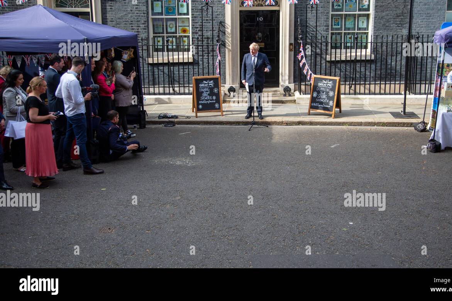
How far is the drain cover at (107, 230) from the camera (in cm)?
498.4
